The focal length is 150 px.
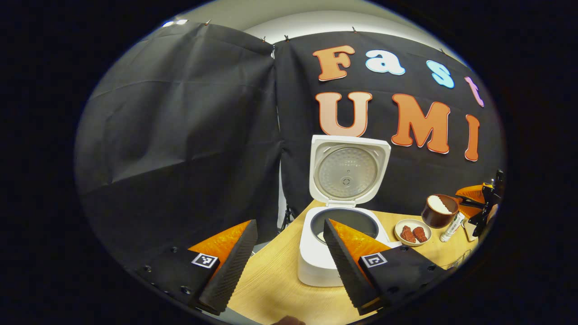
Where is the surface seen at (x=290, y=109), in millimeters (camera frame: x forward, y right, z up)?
(942, 15, 446)

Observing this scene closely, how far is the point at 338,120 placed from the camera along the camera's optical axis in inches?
30.26

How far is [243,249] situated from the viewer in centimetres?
9.5

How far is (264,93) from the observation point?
33.12 inches

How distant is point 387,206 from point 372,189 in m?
0.405

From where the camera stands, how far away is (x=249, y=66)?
27.32 inches

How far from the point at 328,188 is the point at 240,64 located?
90.6 cm

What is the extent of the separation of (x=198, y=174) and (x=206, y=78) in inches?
20.22

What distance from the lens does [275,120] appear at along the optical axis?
0.979 m

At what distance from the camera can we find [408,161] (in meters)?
0.539

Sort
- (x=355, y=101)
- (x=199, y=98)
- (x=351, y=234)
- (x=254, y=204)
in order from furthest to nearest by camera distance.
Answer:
1. (x=254, y=204)
2. (x=355, y=101)
3. (x=199, y=98)
4. (x=351, y=234)

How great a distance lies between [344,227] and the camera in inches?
4.65

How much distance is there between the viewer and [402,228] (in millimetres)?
427

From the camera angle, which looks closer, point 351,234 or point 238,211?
point 351,234

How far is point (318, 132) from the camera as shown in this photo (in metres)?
0.899

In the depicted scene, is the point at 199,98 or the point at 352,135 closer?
the point at 199,98

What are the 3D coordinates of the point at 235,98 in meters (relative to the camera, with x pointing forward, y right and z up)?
(0.659, -0.280, 0.406)

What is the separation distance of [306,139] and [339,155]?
59.2 cm

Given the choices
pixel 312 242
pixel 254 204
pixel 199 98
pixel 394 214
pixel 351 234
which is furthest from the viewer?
pixel 254 204

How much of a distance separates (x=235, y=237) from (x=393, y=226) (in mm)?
685

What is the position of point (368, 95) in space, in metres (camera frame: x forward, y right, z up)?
(0.598, 0.426, 0.424)

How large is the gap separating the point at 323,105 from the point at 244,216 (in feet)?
3.025

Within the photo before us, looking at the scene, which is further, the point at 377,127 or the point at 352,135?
the point at 352,135
